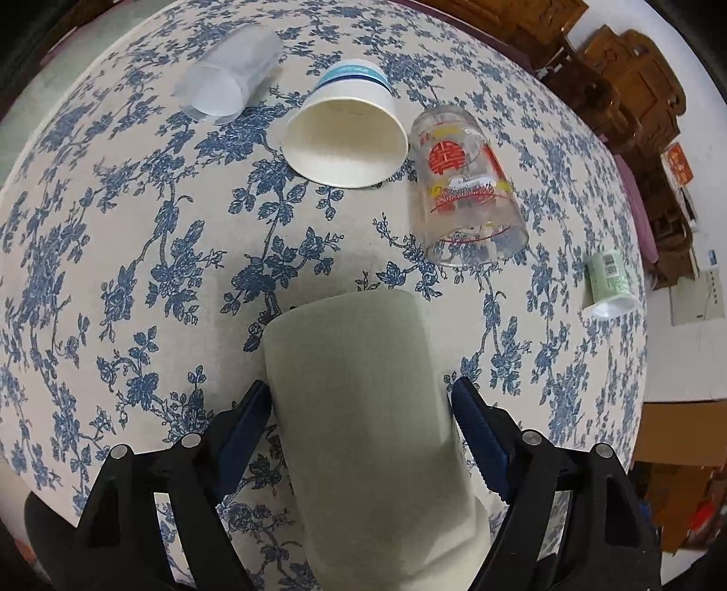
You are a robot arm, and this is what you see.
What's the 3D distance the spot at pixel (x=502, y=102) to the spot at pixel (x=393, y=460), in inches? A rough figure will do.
16
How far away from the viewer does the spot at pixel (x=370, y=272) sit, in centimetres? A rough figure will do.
17
